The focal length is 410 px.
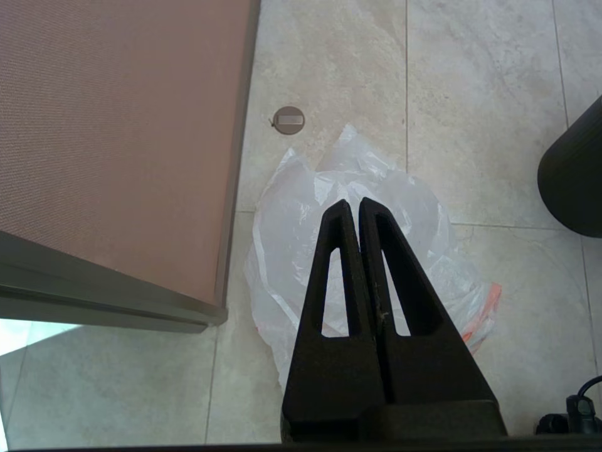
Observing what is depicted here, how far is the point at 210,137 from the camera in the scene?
0.556m

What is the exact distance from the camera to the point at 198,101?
1.633 feet

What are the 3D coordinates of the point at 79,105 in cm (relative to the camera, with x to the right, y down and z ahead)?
(-13.5, -7.3, 25.9)

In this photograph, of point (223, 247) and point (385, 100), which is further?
point (385, 100)

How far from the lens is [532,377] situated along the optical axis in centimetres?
64.1

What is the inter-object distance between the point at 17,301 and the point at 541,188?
77.8 cm

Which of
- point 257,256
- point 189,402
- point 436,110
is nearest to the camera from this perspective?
point 257,256

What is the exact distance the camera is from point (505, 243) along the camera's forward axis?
709 millimetres

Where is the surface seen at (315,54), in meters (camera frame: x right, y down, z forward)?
(0.031, -0.353, 0.850)

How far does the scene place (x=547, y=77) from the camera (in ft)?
2.733

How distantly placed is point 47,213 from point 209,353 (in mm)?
469

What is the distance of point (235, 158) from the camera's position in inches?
28.08

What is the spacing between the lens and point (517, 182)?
2.462 ft

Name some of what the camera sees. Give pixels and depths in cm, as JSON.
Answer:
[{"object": "bin", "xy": [597, 188], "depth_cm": 57.6}]

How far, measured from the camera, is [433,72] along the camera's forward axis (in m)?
0.837

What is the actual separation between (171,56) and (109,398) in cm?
51.1

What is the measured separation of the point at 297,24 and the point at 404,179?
43.6 centimetres

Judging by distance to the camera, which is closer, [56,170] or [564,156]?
[56,170]
